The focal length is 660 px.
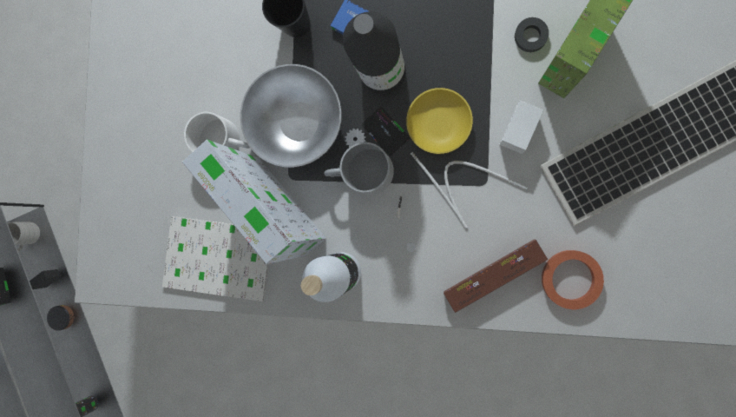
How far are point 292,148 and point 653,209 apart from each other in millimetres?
694

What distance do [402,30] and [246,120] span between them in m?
0.349

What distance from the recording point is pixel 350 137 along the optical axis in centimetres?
129.2

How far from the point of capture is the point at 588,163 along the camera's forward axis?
123.2 centimetres

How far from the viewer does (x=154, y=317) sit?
228.0 cm

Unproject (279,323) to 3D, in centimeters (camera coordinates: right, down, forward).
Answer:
(-29.6, 38.7, 222.7)

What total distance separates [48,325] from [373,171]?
5.255ft

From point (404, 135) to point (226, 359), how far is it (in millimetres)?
1282

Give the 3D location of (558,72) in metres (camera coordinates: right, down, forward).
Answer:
(0.324, -0.231, 1.128)

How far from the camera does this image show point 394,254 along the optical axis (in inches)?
50.69

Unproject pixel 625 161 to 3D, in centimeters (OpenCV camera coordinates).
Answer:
(47.6, -8.7, 122.4)

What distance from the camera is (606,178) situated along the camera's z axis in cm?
122.8

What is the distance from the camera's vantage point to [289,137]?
1313 millimetres

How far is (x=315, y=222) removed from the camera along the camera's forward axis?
130.7 centimetres

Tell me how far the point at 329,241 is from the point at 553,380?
115.9 cm

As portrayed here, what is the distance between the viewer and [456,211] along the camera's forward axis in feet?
4.164

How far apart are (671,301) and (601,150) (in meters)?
0.305

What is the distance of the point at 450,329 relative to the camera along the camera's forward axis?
216.0 centimetres
